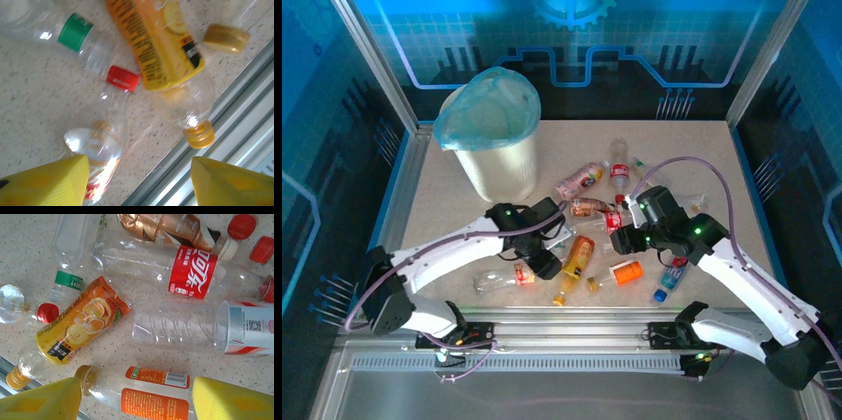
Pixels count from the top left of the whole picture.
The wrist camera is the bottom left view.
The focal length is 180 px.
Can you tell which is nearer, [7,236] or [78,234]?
[78,234]

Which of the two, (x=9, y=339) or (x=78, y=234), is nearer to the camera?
(x=78, y=234)

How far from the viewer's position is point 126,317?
0.919ft

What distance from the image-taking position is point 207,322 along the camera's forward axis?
0.666 feet

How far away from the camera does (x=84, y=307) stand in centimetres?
22.9

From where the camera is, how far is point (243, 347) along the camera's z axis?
0.630 ft

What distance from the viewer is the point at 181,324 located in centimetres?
20.6

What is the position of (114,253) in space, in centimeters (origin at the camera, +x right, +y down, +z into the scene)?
(-3.1, -8.7, 25.1)

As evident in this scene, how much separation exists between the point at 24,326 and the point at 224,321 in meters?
0.310

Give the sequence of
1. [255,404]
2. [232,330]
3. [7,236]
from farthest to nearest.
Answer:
[7,236] → [232,330] → [255,404]

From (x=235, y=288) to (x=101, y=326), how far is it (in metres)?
0.171

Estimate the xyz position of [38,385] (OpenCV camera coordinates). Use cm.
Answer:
(-16.2, 11.2, 29.4)

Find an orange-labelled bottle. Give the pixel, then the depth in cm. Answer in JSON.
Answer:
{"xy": [156, 398], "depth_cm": 20.0}

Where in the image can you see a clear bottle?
(193,328)

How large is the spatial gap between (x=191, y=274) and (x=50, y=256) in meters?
0.248

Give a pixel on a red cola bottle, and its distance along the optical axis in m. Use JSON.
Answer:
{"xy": [189, 271], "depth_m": 0.212}

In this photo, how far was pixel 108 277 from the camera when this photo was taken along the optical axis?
29.1cm

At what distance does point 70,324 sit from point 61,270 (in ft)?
0.354

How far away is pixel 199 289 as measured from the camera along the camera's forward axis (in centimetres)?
21.9

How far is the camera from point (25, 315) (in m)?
0.313
